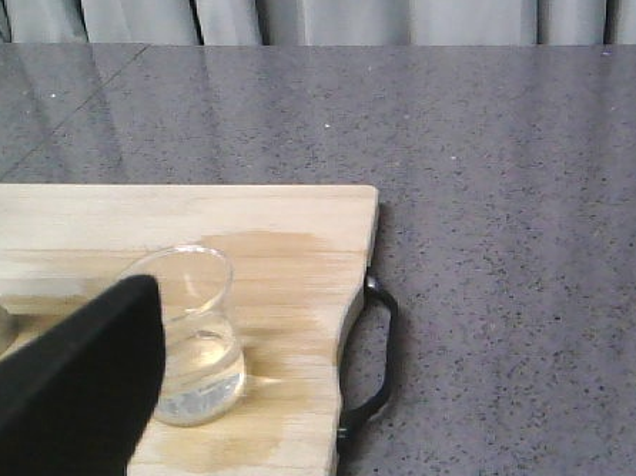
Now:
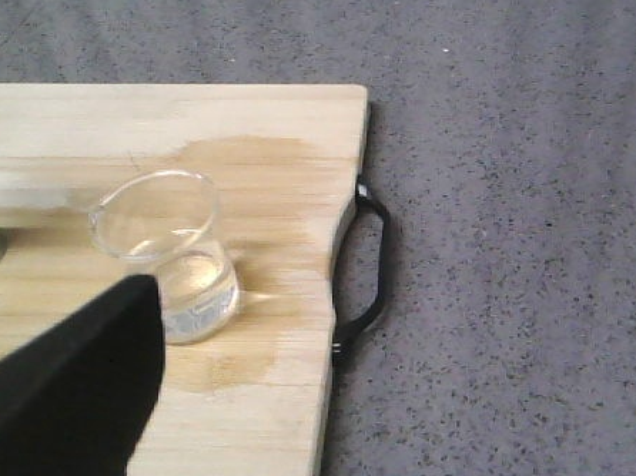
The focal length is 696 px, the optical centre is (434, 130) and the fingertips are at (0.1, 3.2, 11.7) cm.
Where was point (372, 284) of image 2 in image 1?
[379, 374]
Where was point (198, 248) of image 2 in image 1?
[208, 329]
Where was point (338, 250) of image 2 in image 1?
[346, 339]
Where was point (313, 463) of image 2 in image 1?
out of view
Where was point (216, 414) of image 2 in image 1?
out of view
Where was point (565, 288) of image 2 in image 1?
[575, 380]
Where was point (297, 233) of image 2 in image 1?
[306, 320]
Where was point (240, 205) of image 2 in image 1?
[251, 295]
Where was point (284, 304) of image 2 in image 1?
[290, 388]
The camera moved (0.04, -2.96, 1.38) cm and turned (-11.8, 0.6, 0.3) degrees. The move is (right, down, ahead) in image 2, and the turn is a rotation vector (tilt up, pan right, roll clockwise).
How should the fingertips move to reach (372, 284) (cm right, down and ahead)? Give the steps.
Same point in image 1: (379, 374)
Lens distortion: small
With the camera's turn undone = (379, 374) rotated by (11.8, -0.6, -0.3) degrees = (375, 222)
Parallax in y = 222 - 284 = -62 px
Pixels from centre = 222 - 130 = 92 px
Depth = (focal length * move down - pixels from centre * move ahead) / parallax = (696 * (-2.96) - 92 * 1.38) / (-62) = (-2060.16 - 126.96) / (-62) = -2187.12 / (-62) = 35.3 cm
Right of the camera = (x - centre x) * depth / focal length = (372 - 434) * 35.3 / 696 = -3.1 cm
Down from the camera = (y - centre y) * depth / focal length = (284 - 130) * 35.3 / 696 = 7.8 cm
From the fingertips = (right, down, depth) - fingertips = (-3.1, 7.8, 35.3) - (0.1, 3.2, 11.7) = (-3.2, 4.6, 23.6) cm
Between the fingers? no
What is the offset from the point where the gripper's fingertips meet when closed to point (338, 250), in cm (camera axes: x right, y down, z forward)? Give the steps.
Same point in image 1: (346, 339)
Lens distortion: small
With the camera's turn undone = (346, 339) rotated by (11.8, -0.6, -0.3) degrees = (343, 190)
Parallax in y = 190 - 250 = -60 px
Pixels from centre = 190 - 130 = 60 px
Depth = (focal length * move down - pixels from centre * move ahead) / parallax = (696 * (-2.96) - 60 * 1.38) / (-60) = (-2060.16 - 82.8) / (-60) = -2142.96 / (-60) = 35.7 cm
Right of the camera = (x - centre x) * depth / focal length = (338 - 434) * 35.7 / 696 = -4.9 cm
Down from the camera = (y - centre y) * depth / focal length = (250 - 130) * 35.7 / 696 = 6.2 cm
From the fingertips = (right, down, depth) - fingertips = (-4.9, 6.2, 35.7) - (0.1, 3.2, 11.7) = (-5.0, 3.0, 24.0) cm
Between the fingers? no
